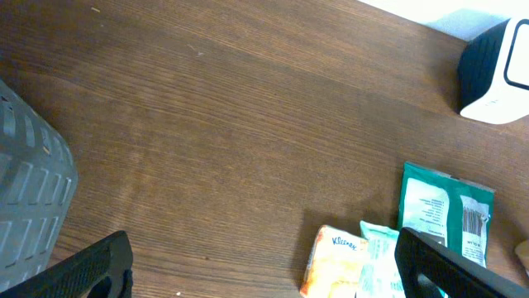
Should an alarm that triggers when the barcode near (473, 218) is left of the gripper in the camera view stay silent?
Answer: yes
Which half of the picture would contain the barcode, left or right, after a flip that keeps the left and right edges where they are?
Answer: right
